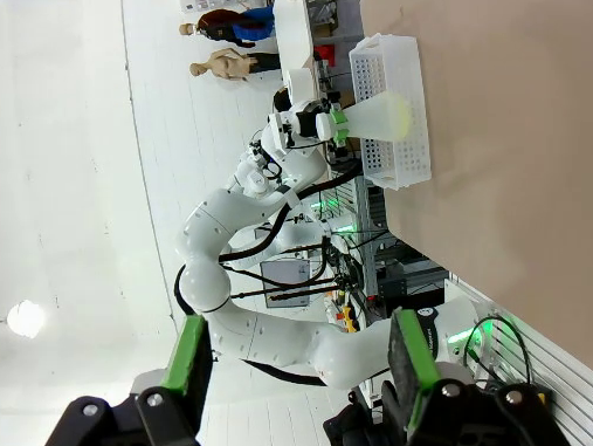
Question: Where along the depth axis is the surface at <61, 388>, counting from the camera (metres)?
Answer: 3.69 m

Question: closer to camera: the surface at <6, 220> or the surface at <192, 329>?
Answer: The surface at <192, 329>

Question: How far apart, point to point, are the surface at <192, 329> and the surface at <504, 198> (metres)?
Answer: 0.52 m

